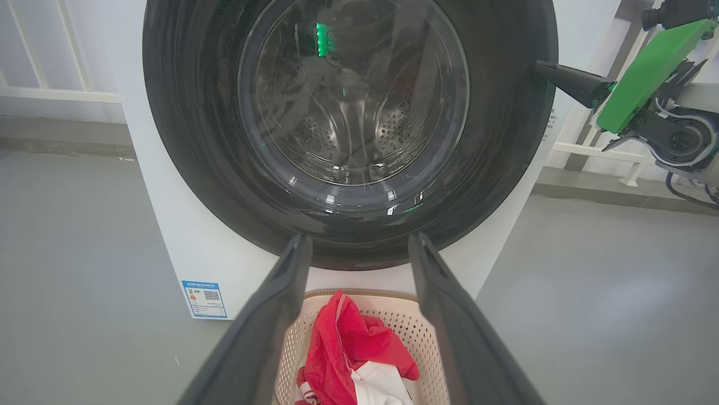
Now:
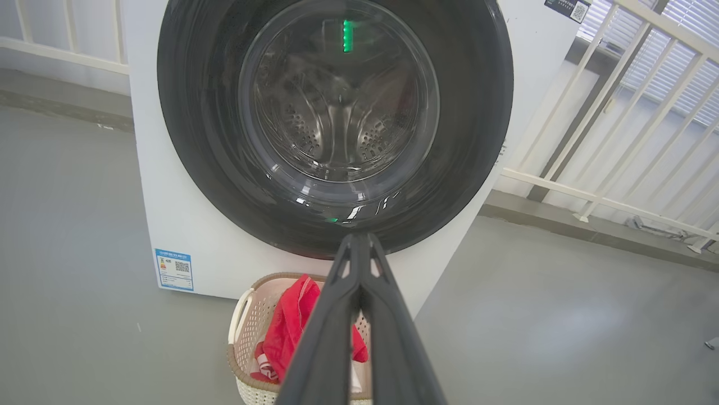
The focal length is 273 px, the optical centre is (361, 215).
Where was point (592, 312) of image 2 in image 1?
[657, 286]
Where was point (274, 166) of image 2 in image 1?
[291, 179]
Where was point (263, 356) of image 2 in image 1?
[306, 385]
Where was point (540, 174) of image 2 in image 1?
[577, 141]
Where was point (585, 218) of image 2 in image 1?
[633, 182]
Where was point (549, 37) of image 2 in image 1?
out of view
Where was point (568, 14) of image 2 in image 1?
out of view
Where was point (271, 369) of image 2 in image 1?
[316, 398]
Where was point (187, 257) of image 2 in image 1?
[215, 286]
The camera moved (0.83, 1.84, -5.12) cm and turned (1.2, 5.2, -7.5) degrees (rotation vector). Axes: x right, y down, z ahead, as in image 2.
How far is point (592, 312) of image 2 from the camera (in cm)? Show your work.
Same point in image 1: (657, 286)
Lens distortion: too large to triangulate
Depth ≈ 110.4 cm
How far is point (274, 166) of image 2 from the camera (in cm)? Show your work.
Same point in image 1: (291, 179)
Lens distortion: small
With the camera's turn undone = (291, 179) rotated by (-1.2, -5.2, 7.5) degrees = (269, 173)
Shift in y = 173 − 166 = 7 px, too small to triangulate
Depth ≈ 47.3 cm
